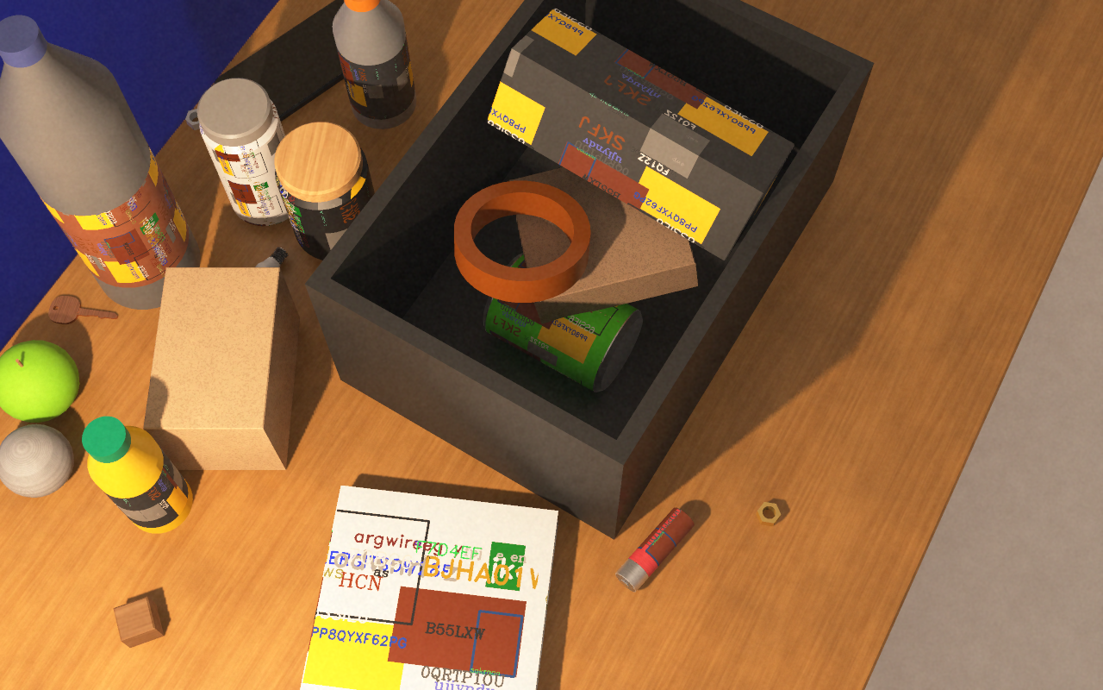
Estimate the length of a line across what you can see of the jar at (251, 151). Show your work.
Real span ≈ 5.5 cm
Endpoints: (213, 164), (279, 142)
Span in the image = √((279 - 213)² + (164 - 142)²) = 70 px
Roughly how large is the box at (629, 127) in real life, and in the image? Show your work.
Real span ≈ 21.0 cm
Endpoints: (508, 58), (761, 203)
Span in the image = √((761 - 508)² + (203 - 58)²) = 292 px
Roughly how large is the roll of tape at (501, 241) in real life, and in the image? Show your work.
Real span ≈ 9.9 cm
Endpoints: (454, 241), (589, 241)
Span in the image = 589 - 454 = 135 px
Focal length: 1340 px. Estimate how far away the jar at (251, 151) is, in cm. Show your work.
Depth = focal length · real span / span in the image = 1340 · 5.5 / 70 = 105.3 cm
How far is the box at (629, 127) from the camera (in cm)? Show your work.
Depth = focal length · real span / span in the image = 1340 · 21.0 / 292 = 96.4 cm
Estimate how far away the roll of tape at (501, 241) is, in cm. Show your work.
Depth = focal length · real span / span in the image = 1340 · 9.9 / 135 = 98.3 cm
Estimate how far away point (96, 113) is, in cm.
92.1
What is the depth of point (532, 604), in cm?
99.7
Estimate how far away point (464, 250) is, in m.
0.975
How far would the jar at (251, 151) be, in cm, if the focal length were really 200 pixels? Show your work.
Depth = focal length · real span / span in the image = 200 · 5.5 / 70 = 15.7 cm
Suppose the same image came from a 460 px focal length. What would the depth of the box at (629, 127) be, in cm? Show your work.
Depth = focal length · real span / span in the image = 460 · 21.0 / 292 = 33.1 cm
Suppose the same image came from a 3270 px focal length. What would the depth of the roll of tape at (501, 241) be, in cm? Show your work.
Depth = focal length · real span / span in the image = 3270 · 9.9 / 135 = 239.8 cm
